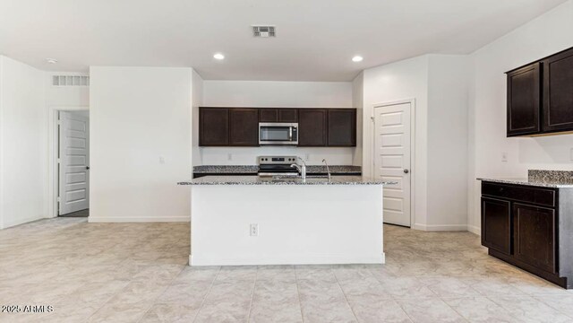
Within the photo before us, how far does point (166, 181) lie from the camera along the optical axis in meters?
5.18

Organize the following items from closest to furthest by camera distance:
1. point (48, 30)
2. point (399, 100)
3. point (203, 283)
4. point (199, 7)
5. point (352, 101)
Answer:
point (203, 283) < point (199, 7) < point (48, 30) < point (399, 100) < point (352, 101)

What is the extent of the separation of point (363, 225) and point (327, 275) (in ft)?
2.17

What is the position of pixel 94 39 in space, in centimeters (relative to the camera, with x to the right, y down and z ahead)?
(-250, -159, 394)

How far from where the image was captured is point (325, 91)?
6055 millimetres

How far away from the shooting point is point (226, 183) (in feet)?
9.48

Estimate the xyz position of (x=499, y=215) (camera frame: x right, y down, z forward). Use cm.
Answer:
(222, 56, 315)

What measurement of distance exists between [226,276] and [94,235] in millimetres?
2618

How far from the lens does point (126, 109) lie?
16.9 ft

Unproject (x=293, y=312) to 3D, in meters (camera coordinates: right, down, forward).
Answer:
(0.05, 1.07, 2.14)

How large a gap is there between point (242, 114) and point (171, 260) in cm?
308

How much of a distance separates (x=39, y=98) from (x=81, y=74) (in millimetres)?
814

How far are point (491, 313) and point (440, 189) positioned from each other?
2.64m

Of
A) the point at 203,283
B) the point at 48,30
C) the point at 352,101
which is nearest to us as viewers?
the point at 203,283

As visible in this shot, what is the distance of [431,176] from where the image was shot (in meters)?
4.52

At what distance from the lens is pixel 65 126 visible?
226 inches

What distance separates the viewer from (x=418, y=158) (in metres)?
4.60

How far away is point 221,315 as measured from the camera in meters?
2.11

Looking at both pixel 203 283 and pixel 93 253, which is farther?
pixel 93 253

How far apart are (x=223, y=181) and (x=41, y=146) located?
4.55 metres

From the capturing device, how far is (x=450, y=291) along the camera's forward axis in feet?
8.16

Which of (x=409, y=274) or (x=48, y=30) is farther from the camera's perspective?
(x=48, y=30)

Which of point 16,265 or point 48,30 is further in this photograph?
point 48,30
